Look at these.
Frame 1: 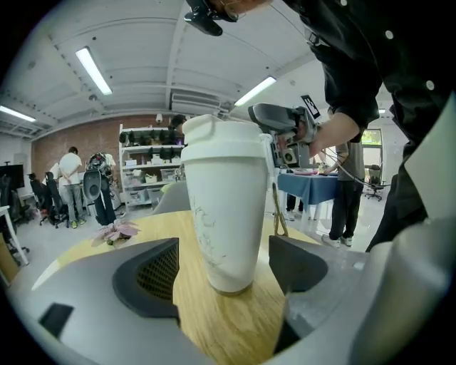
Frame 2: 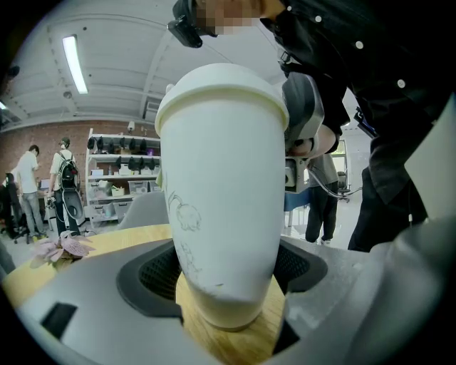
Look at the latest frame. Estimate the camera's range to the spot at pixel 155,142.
2.26 m

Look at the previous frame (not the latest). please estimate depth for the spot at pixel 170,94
1.97 m

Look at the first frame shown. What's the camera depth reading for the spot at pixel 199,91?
2.05 m

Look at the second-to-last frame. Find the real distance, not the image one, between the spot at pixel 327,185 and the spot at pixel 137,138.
3.54 m

